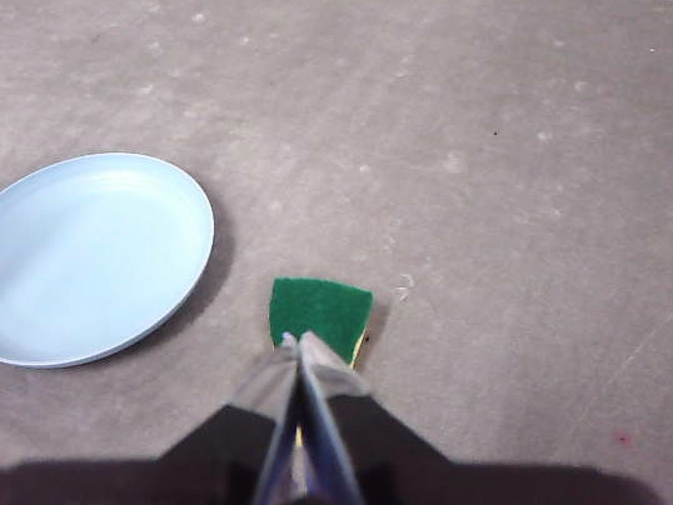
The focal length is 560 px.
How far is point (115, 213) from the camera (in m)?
0.465
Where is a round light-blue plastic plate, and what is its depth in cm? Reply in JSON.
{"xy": [80, 258], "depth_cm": 43.9}
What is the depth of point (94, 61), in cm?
62.4
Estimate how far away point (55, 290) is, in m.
0.420
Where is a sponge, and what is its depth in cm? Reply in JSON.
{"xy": [328, 308], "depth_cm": 35.9}
